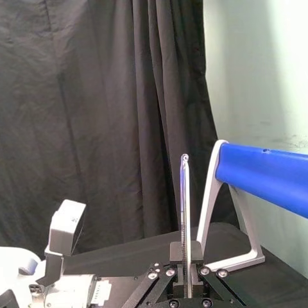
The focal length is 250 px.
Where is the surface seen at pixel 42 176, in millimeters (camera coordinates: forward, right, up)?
(1250, -539, -107)

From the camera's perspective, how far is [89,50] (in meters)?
1.141

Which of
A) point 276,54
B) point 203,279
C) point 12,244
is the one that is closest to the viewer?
point 203,279

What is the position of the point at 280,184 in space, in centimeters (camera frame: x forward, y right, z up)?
(30.8, 16.0, -3.8)

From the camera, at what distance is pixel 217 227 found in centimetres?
71.8

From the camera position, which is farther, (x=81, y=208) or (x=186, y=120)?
(x=186, y=120)

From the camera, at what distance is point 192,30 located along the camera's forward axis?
94.8 cm

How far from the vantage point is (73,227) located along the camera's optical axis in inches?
9.57

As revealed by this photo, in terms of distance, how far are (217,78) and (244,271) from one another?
964 mm

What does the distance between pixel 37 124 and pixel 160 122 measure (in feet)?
1.976

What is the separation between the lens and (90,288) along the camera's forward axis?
31.5 centimetres

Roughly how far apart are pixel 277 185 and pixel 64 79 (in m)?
1.092

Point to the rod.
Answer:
(185, 205)

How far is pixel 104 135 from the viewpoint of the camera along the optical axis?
1.176m

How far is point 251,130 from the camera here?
1022 mm

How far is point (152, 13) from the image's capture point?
922 mm

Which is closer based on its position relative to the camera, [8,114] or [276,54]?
[276,54]

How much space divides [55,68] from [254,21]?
86.1cm
